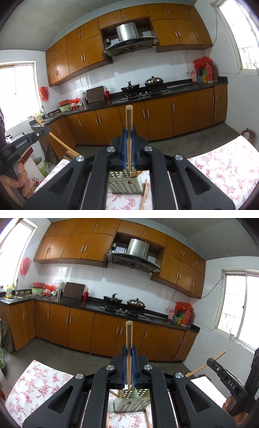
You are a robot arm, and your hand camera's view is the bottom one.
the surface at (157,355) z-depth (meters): 1.64
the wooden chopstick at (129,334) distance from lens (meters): 0.10
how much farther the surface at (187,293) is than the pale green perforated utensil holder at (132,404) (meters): 1.57
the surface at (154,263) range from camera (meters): 1.29
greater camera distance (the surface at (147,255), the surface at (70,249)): surface at (147,255)
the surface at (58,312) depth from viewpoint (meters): 1.17
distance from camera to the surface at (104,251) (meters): 1.20
